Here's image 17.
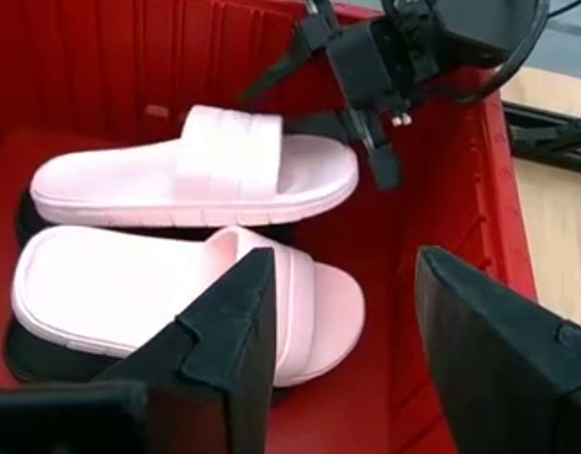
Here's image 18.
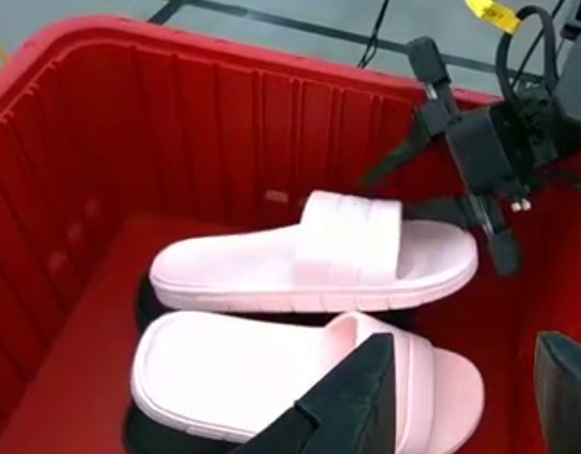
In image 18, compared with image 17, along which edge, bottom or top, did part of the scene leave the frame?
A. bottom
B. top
A
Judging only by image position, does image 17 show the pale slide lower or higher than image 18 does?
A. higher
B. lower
A
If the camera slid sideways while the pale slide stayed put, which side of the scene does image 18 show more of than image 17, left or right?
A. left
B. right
A
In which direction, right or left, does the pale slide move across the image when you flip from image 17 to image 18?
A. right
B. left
A
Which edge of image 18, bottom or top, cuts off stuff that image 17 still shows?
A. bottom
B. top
A
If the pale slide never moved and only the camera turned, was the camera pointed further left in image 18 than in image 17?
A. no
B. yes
B
